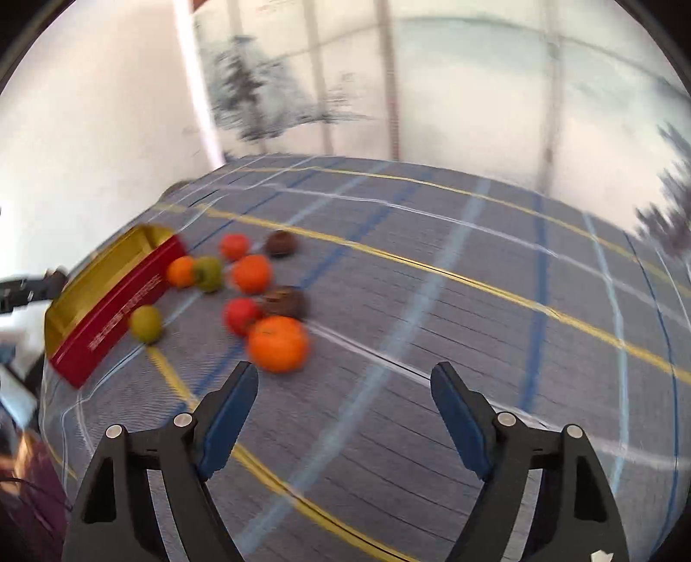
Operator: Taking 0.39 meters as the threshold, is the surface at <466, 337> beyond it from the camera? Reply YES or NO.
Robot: NO
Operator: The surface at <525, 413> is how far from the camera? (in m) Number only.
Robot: 0.133
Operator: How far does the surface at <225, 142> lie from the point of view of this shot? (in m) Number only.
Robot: 1.514
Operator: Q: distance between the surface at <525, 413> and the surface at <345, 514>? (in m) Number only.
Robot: 0.128
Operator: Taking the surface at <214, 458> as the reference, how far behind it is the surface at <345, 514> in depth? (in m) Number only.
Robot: 0.049
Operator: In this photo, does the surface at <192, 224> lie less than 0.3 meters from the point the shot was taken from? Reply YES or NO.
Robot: NO
